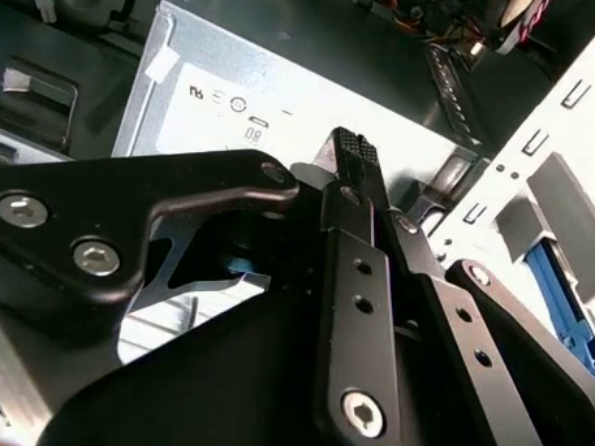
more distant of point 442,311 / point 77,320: Point 442,311
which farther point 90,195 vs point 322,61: Point 322,61
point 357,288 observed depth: 8.8 centimeters
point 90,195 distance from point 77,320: 2.2 centimeters
